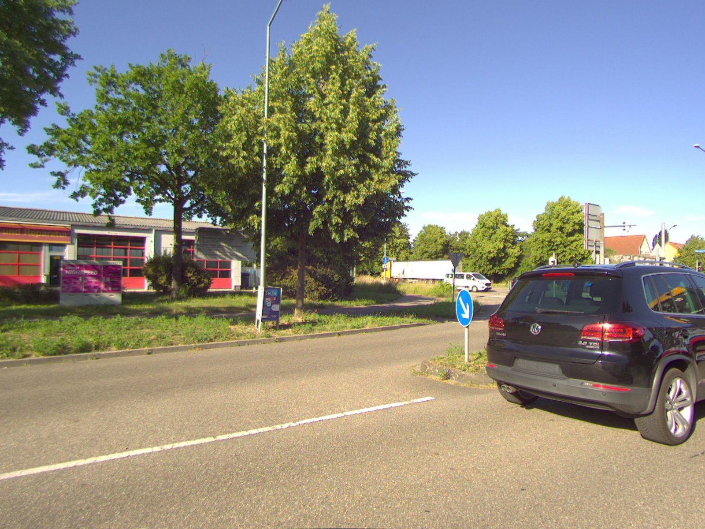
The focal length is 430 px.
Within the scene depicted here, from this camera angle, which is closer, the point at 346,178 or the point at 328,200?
the point at 346,178

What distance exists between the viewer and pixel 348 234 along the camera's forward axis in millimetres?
13287

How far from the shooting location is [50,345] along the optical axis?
327 inches

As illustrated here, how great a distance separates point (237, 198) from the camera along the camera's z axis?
12301mm

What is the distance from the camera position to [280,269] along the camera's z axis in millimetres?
22127

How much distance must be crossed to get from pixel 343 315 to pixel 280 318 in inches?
104

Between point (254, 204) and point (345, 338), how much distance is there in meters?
4.45

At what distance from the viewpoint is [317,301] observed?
2046 cm

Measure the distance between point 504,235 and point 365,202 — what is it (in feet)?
199

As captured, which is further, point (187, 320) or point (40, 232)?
point (40, 232)

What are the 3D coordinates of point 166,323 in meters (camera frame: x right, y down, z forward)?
(-4.77, 1.46, 11.02)

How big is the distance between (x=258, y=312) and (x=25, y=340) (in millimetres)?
4970

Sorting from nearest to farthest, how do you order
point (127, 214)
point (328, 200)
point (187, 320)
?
point (187, 320) → point (328, 200) → point (127, 214)

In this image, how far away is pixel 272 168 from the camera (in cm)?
1541

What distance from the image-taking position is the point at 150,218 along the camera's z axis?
108 feet

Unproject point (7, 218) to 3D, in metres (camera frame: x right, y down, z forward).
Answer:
(-19.77, -2.53, 24.48)

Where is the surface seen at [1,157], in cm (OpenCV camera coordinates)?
(-821, -240, 1001)

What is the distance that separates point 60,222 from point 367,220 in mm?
22103

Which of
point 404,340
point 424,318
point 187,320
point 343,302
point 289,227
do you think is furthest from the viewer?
point 343,302

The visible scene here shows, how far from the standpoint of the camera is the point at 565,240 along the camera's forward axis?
61.1 meters

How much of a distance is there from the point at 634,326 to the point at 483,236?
224 feet

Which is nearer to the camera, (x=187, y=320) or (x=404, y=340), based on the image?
(x=404, y=340)

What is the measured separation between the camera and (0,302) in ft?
50.2
